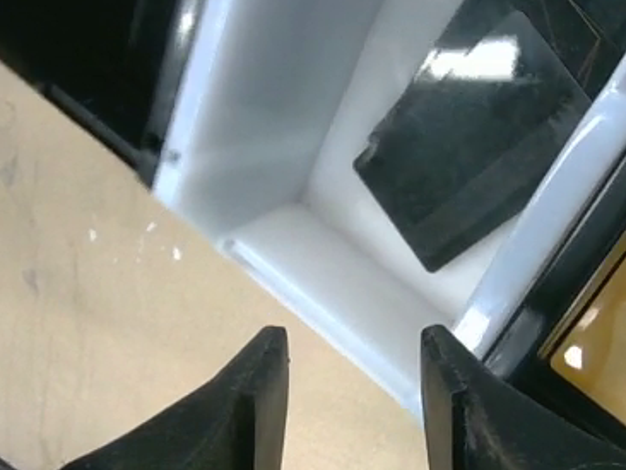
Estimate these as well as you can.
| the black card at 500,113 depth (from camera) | 22.6 cm |
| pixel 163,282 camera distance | 36.9 cm |
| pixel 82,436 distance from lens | 46.5 cm |
